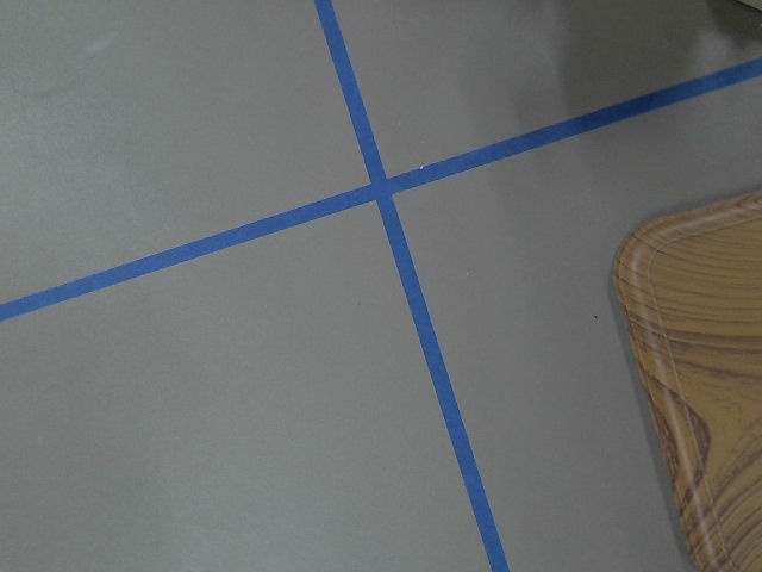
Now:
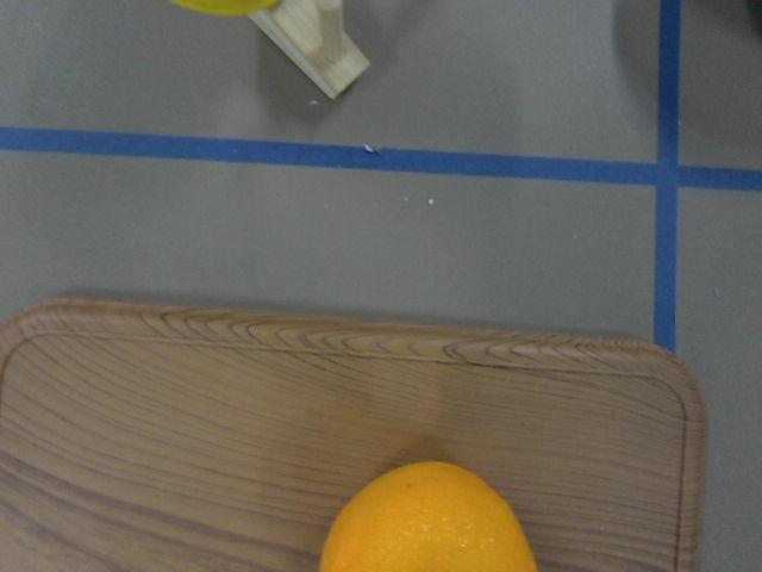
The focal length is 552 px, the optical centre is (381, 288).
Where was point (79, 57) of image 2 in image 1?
[590, 59]
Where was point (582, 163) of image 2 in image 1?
out of view
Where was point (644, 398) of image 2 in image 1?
out of view
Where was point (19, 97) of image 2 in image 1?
[561, 102]
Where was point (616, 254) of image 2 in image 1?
out of view
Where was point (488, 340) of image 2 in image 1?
out of view
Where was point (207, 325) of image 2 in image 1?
out of view
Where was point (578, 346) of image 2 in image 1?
out of view
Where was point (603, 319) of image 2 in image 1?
out of view
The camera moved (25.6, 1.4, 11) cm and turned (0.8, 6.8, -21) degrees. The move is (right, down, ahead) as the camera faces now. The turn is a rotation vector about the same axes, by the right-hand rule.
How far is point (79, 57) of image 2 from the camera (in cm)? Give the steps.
Match in image 1: (590, 59)
Lens distortion: small
With the camera's turn undone = (590, 59) rotated by (-0.8, -6.8, 21) degrees = (581, 152)
Disparity in x = 581 - 79 = 502 px
Pixels from centre = 581 - 381 = 200 px
Depth = (focal length × move right - pixels from centre × move ahead) / disparity = (552 × 25.6 - 200 × 11) / 502 = (14131.2 - 2200) / 502 = 11931.2 / 502 = 23.8 cm
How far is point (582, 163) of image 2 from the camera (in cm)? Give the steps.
Match in image 1: out of view, so can't triangulate
Depth by eye ≈ 24.9 cm
